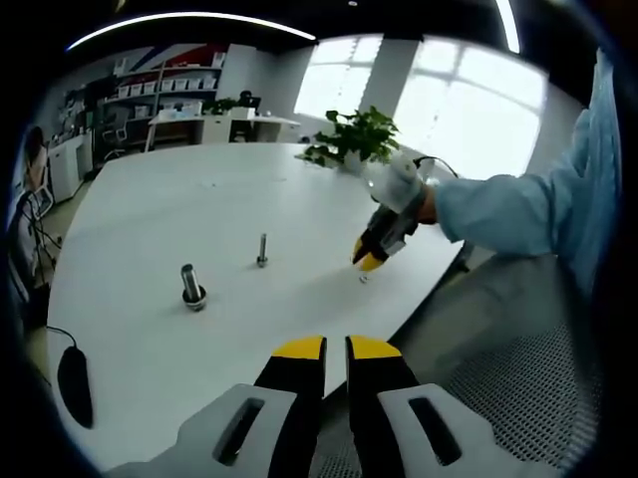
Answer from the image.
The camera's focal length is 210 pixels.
[INFO] the thicker stud at pixel [191, 284] distance from lens: 218 millimetres
[INFO] the washer at pixel [363, 278] depth estimate: 392 millimetres
[INFO] the thin threaded stud at pixel [262, 249] or the potted plant at pixel [351, 134] in front: the thin threaded stud
